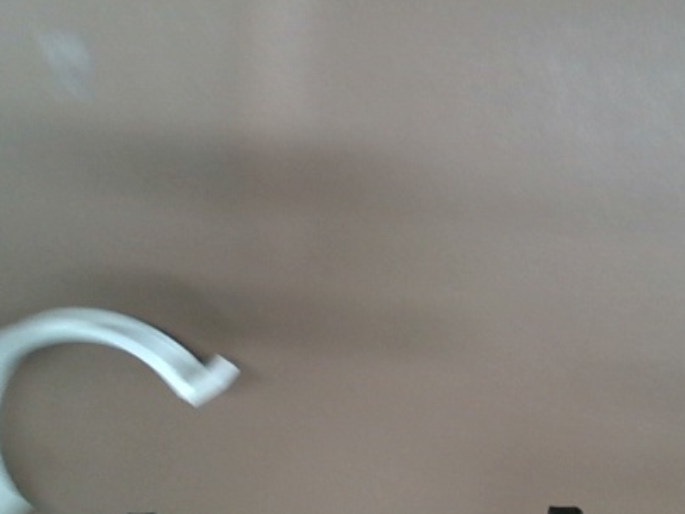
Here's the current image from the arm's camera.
Q1. Guess how far the surface at [556, 248] is from the lens. Use cm.
A1. The range from the camera to the surface at [556, 248] is 36.6 centimeters.

Q2. Checking: how far is the surface at [17, 156] from my camera right now (cm)?
A2. The z-distance from the camera to the surface at [17, 156] is 39.0 centimeters.

Q3. Say the depth of the surface at [48, 275]. Use cm.
A3. In camera coordinates, the surface at [48, 275] has a depth of 40.3 centimeters.

Q4. Find the distance between the surface at [589, 340] and the camera. Use cm.
A4. The camera is separated from the surface at [589, 340] by 37.4 centimeters.

Q5. Give me the range from the camera to the surface at [534, 172]. Use cm.
A5. The camera is separated from the surface at [534, 172] by 35.8 centimeters.

Q6. Guess how far the surface at [368, 365] is from the lens. Use cm.
A6. Judging by eye, the surface at [368, 365] is 39.3 centimeters from the camera.

Q7. How far is the surface at [146, 16] from me, looking through this camera (cm)?
A7. From the lens, the surface at [146, 16] is about 36.5 centimeters away.

